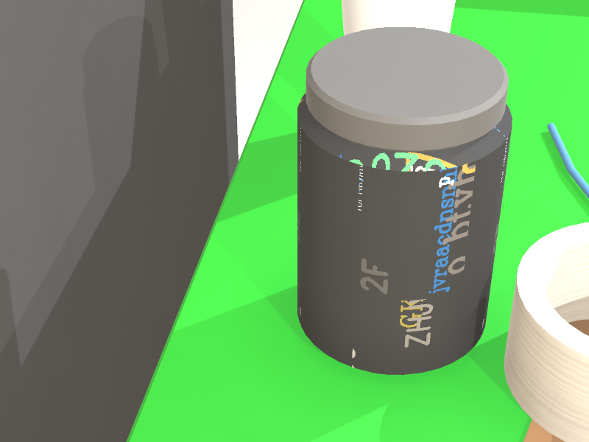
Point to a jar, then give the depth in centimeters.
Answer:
[399, 197], 41.4 centimeters

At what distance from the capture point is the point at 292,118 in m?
0.66

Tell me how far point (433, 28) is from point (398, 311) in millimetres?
190

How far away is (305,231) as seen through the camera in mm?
455

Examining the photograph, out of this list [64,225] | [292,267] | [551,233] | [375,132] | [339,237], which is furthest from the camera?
[64,225]

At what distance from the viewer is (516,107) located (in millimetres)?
666

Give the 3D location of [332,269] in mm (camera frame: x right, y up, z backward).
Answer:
(16, -20, -448)

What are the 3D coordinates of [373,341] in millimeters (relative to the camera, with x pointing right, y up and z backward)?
(33, -51, -458)

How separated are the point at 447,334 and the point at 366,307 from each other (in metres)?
0.04

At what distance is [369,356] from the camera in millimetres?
464

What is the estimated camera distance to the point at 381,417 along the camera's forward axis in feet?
1.50

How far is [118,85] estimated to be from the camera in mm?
771

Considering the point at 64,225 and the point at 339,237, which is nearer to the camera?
the point at 339,237

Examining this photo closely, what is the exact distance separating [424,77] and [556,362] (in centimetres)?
12.3

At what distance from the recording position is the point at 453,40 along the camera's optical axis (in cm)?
45.1

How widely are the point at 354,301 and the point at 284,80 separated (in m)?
0.27

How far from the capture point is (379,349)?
1.511ft

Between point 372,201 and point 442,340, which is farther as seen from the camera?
point 442,340
